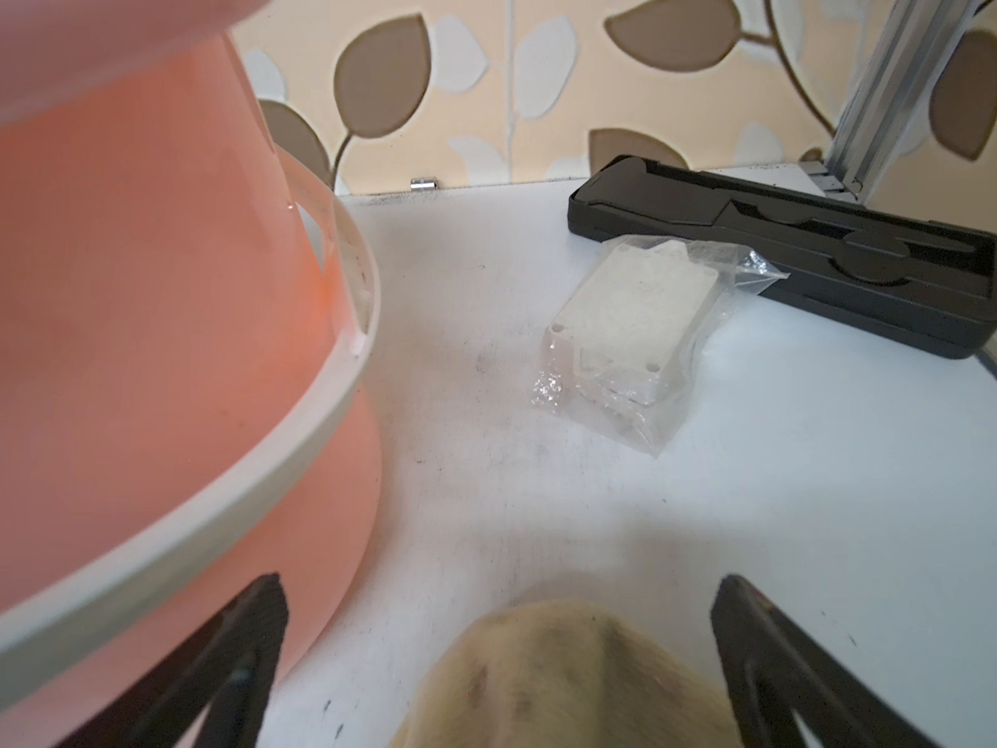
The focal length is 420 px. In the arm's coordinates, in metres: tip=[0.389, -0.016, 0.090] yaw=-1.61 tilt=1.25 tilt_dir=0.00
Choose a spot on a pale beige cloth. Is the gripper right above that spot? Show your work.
Pale beige cloth: pixel (549, 674)
Going straight down, the gripper lands at: (509, 660)
Error right in the picture ≈ 0.012 m
Error up in the picture ≈ -0.004 m
Picture right, in the arm's axes = (cos(yaw), sin(yaw)) = (cos(-1.61), sin(-1.61)) = (-0.039, -0.999)
Picture up, in the arm's axes = (-sin(yaw), cos(yaw)) = (0.999, -0.039)
Move = error right · picture right + error up · picture up = 0.012 · (-0.039, -0.999) + (-0.004) · (0.999, -0.039) = (-0.004, -0.012) m
Target = tip + move = (0.389, -0.016) + (-0.004, -0.012) = (0.385, -0.028) m
Distance to move = √((-0.004)² + (-0.012)²) = 0.013 m
Lined up (within 0.02 m)? 0.013 < 0.02, so yes
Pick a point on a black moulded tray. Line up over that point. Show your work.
Black moulded tray: pixel (903, 278)
Going straight down, the gripper lands at: (509, 660)
Error right in the picture ≈ 0.225 m
Error up in the picture ≈ 0.173 m
Picture right, in the arm's axes = (cos(yaw), sin(yaw)) = (cos(-1.61), sin(-1.61)) = (-0.039, -0.999)
Picture up, in the arm's axes = (-sin(yaw), cos(yaw)) = (0.999, -0.039)
Move = error right · picture right + error up · picture up = 0.225 · (-0.039, -0.999) + 0.173 · (0.999, -0.039) = (0.164, -0.232) m
Target = tip + move = (0.389, -0.016) + (0.164, -0.232) = (0.553, -0.248) m
Distance to move = √(0.164² + (-0.232)²) = 0.284 m
Lined up already (within 0.02 m)? 0.284 ≥ 0.02, so no
